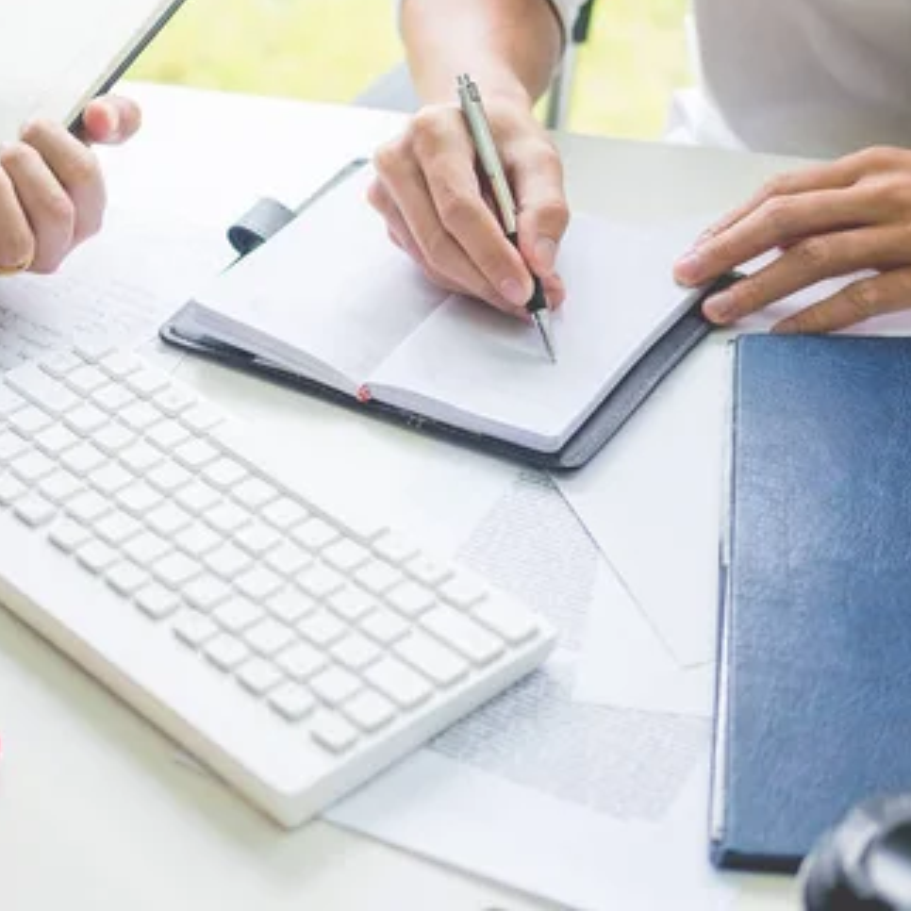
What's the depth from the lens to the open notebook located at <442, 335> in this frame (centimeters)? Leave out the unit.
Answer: 104.0
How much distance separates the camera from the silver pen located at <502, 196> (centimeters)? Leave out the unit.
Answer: 105.9
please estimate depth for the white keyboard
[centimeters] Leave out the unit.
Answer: 91.3
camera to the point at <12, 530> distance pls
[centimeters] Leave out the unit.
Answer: 93.8
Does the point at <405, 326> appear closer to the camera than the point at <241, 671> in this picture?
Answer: no
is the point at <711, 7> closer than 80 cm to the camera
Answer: no
